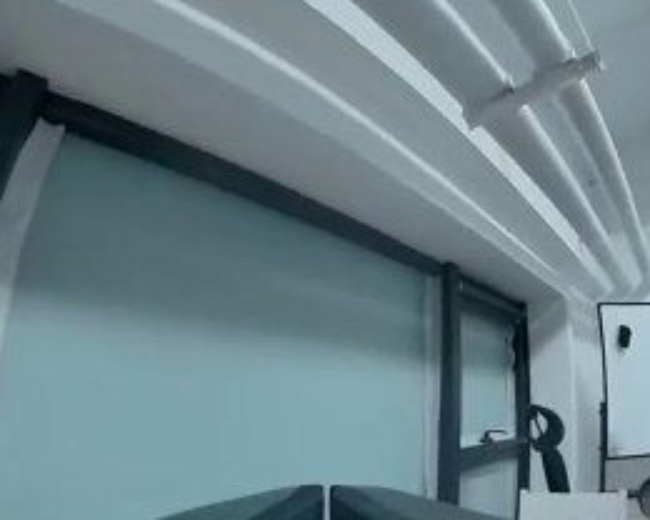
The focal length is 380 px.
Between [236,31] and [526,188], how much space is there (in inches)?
50.97

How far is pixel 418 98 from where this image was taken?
3.489 ft

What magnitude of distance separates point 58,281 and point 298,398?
72.0cm

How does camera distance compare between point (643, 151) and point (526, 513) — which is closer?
point (526, 513)

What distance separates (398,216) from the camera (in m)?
1.288

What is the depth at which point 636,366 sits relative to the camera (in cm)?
168.2

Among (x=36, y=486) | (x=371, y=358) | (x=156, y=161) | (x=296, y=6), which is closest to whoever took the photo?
(x=36, y=486)

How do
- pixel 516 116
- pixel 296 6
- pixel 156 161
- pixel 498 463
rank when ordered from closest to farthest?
pixel 296 6, pixel 156 161, pixel 516 116, pixel 498 463

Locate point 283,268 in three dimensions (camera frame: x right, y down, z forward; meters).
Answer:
(-0.128, 0.026, 1.158)

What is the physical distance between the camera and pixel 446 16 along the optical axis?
787 millimetres

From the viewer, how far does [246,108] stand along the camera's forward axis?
0.834 metres

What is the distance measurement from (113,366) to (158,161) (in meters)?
0.531

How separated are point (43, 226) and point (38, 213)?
0.105 feet

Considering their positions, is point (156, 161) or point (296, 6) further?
point (156, 161)

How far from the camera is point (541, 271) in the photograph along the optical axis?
1.794 meters

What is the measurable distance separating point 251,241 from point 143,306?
14.51 inches

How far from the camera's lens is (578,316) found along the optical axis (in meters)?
2.163

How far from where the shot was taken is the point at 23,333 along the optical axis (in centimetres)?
67.1

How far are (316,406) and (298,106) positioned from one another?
2.799 feet

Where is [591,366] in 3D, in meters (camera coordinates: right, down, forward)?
(1.865, 0.708, 2.227)

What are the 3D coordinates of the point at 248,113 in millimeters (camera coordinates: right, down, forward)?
(-176, -342, 850)

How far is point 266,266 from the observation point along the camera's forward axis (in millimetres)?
1119
